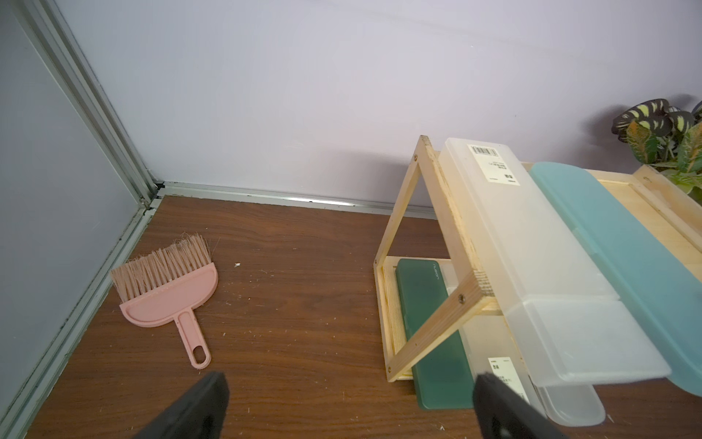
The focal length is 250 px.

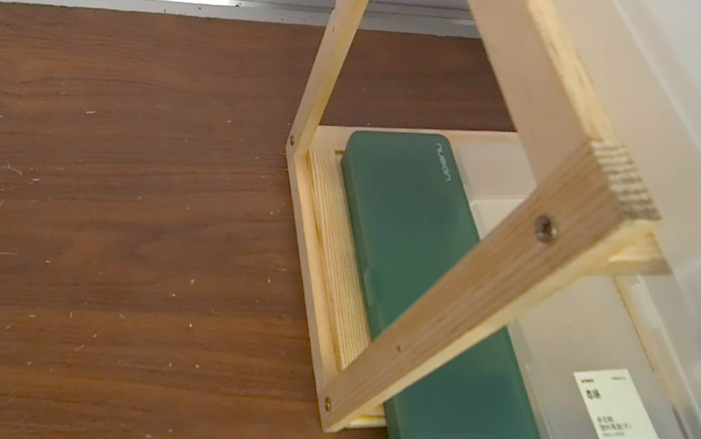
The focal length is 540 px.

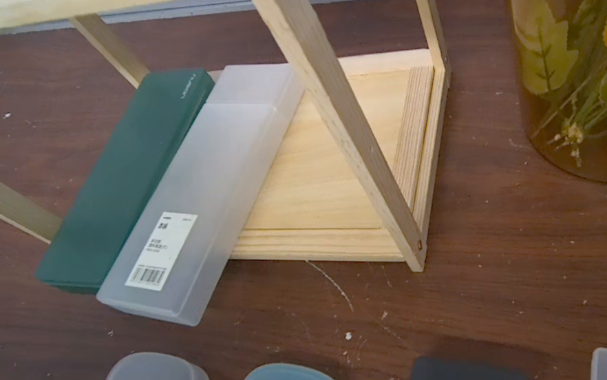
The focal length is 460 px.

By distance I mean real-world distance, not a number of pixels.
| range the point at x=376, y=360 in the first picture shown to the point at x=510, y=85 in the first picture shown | 44.1 centimeters. |
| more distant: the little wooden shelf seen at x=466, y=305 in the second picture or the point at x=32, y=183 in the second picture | The point at x=32, y=183 in the second picture. |
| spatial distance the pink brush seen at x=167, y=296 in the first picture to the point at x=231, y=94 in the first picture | 29.7 centimeters. |
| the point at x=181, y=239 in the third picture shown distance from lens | 37.4 centimeters. |
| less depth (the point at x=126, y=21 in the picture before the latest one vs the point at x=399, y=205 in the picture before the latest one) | The point at x=399, y=205 in the picture before the latest one. |
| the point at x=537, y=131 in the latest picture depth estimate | 29.9 centimeters. |
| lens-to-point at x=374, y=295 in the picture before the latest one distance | 31.9 centimeters. |
